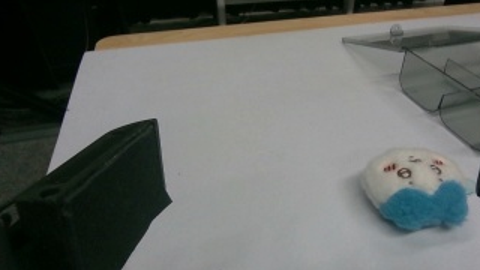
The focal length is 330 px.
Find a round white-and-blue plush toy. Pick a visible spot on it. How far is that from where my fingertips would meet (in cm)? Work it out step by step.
Where the fingertips would meet: pixel (317, 141), depth ≈ 11.4 cm
Round white-and-blue plush toy: pixel (416, 185), depth ≈ 19.7 cm
Ahead = object depth − fingertip depth = 19.7 − 11.4 = 8.3 cm
Right of the fingertips ≈ 6.7 cm
Down from the fingertips ≈ 3.2 cm
Total distance = √(ahead² + right² + down²) = √(8.3² + 6.7² + 3.2²) = 11.1 cm
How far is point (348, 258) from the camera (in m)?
0.190
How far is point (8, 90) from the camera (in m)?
1.144
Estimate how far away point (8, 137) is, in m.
1.225
